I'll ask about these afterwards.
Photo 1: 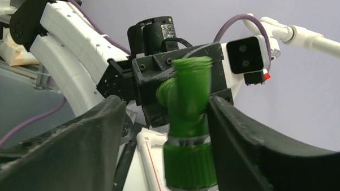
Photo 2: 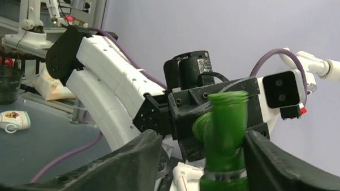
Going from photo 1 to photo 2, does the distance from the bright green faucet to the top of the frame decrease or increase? increase
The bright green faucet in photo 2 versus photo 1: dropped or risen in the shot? dropped
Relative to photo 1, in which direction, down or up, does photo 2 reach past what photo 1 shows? up
